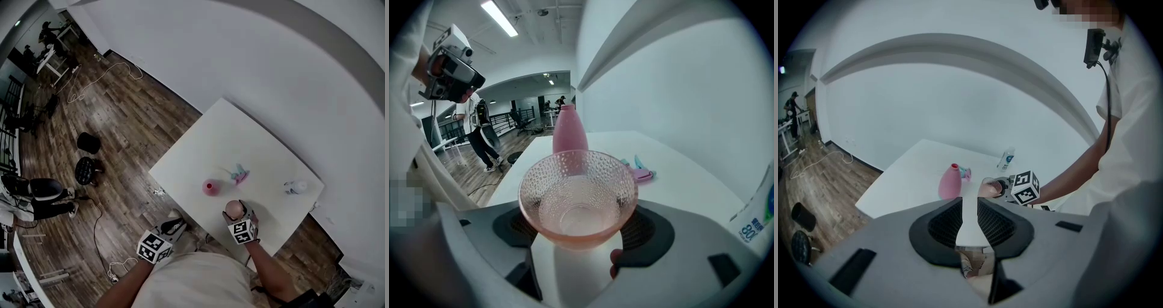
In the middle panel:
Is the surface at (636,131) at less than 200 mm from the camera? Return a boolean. False
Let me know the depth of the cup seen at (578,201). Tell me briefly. Its depth is about 98 mm.
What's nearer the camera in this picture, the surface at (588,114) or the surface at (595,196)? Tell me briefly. the surface at (595,196)
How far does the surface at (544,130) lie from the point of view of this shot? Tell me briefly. Estimated at 3885 mm.
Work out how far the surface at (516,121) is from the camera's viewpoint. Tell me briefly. Close to 3156 mm.
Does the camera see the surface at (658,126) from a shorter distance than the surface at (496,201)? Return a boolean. False
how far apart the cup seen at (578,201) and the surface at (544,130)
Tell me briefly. It comes to 4262 mm.
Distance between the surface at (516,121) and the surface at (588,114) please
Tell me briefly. That's roughly 2901 mm.
